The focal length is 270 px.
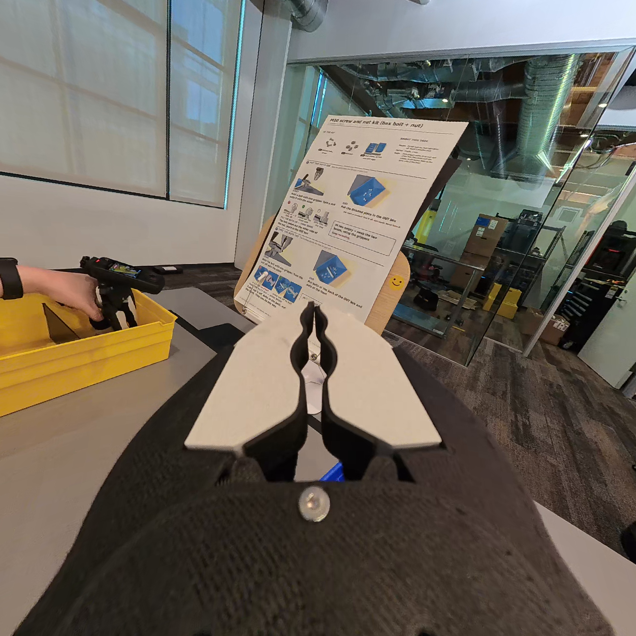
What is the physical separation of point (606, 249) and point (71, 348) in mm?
6333

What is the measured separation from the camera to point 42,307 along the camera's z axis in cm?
51.4

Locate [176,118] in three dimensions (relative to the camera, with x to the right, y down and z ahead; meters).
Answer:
(-1.397, -1.971, 2.639)

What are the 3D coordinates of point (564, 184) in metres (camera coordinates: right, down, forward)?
(3.411, -1.853, 3.691)

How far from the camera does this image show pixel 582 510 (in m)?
1.358

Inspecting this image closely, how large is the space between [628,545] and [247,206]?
4095 millimetres

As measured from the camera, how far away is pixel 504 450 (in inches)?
64.35

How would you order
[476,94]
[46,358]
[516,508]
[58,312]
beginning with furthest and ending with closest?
[476,94], [58,312], [46,358], [516,508]

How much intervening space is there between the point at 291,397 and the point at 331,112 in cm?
537.2

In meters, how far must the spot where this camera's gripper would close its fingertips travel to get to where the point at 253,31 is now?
4.099

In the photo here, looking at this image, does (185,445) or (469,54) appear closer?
(185,445)

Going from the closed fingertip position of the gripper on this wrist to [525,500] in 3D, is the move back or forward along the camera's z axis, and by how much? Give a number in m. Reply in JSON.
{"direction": "back", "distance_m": 0.091}

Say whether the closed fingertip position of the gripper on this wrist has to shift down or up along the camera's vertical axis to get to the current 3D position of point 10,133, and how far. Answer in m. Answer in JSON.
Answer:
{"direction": "up", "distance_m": 1.296}

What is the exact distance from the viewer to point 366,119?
505 millimetres

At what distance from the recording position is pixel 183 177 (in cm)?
290.3

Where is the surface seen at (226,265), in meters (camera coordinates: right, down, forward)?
(-1.308, -0.750, 3.812)

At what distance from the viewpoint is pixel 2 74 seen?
1.764 m

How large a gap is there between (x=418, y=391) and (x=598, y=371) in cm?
473.6

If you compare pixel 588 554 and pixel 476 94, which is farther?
pixel 476 94

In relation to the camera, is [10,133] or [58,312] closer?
[58,312]

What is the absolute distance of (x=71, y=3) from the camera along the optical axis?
1.873 m

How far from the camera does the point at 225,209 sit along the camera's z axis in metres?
3.396

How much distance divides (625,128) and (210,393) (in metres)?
4.190

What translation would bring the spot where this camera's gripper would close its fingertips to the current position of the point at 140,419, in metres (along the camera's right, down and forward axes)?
(-0.282, 0.169, 0.282)

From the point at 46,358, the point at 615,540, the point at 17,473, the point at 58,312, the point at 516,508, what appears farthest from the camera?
the point at 615,540

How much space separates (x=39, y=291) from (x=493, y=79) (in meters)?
4.661

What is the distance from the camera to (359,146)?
49.5 cm
